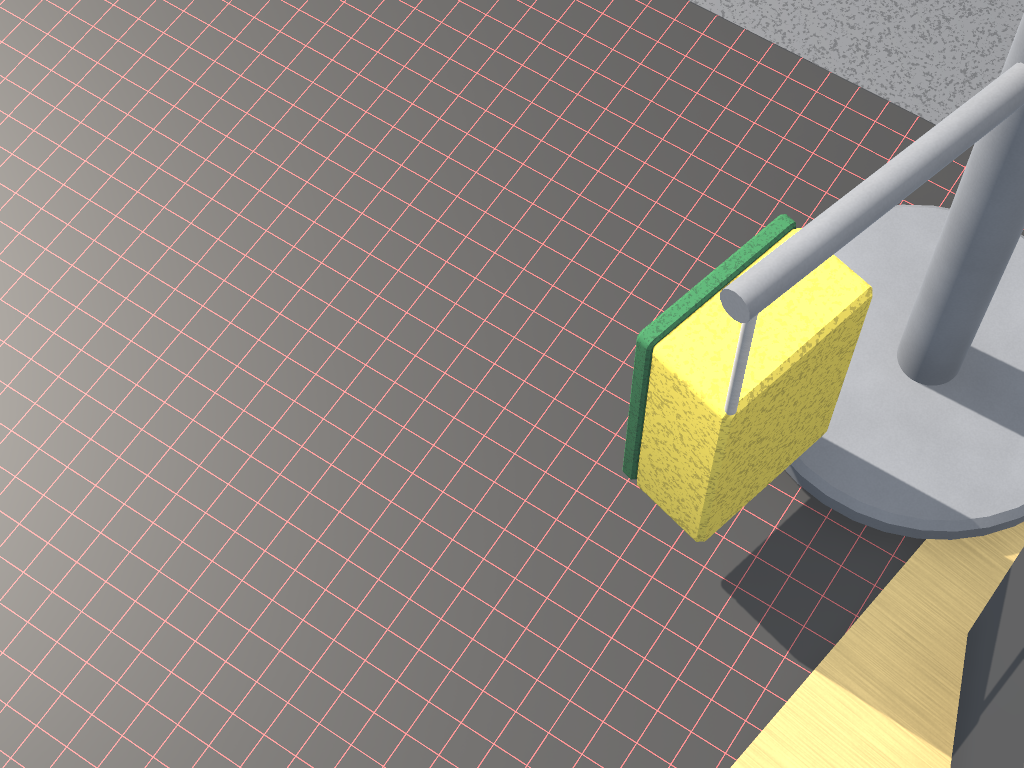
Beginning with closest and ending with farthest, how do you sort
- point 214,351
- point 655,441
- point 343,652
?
1. point 655,441
2. point 343,652
3. point 214,351

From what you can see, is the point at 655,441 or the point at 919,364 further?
the point at 919,364

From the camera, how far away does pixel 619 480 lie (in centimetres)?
67.3

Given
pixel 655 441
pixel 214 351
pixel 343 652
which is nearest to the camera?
pixel 655 441

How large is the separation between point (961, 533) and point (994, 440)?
38 mm

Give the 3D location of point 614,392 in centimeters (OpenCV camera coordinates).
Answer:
(3.9, 0.3, 69.0)

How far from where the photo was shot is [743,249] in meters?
0.552

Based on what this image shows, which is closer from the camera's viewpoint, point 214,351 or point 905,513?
point 905,513

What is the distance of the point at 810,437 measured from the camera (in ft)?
2.036

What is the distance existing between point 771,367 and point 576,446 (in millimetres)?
158

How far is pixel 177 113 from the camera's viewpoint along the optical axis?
0.752 meters

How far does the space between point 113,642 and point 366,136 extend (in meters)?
0.234

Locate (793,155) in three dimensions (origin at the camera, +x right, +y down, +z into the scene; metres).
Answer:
(0.115, -0.094, 0.738)

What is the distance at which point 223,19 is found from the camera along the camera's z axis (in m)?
0.774

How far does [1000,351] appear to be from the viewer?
0.678 meters

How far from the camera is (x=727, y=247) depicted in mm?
719

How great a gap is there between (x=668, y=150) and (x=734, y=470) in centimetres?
20.6

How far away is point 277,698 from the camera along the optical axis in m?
0.637

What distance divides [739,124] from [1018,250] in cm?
12.6

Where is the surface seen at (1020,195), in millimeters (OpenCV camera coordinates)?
(157, -58, 556)

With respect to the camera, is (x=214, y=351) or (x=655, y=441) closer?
(x=655, y=441)

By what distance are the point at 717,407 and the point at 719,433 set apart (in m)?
0.012

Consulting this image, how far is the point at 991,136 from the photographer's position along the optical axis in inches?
21.24
